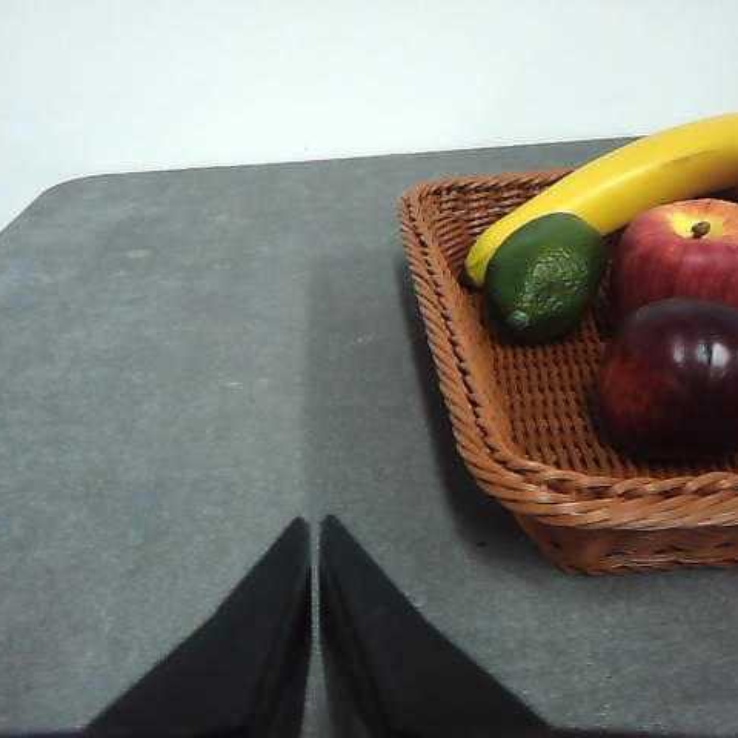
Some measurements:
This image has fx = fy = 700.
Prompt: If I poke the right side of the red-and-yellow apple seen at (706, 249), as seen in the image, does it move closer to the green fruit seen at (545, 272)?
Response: yes

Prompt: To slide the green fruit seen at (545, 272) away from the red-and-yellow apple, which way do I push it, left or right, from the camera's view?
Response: left

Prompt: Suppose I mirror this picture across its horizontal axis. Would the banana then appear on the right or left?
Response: right

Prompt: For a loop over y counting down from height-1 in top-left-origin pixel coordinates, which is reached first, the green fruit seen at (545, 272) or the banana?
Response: the green fruit

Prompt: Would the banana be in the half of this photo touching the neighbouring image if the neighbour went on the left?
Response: no

